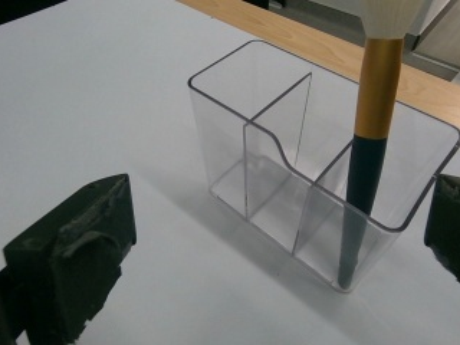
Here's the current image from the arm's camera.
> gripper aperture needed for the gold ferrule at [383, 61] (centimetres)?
1.6 centimetres.
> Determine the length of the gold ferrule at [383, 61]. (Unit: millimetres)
45 millimetres.
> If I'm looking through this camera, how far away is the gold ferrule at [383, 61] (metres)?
0.135 metres.
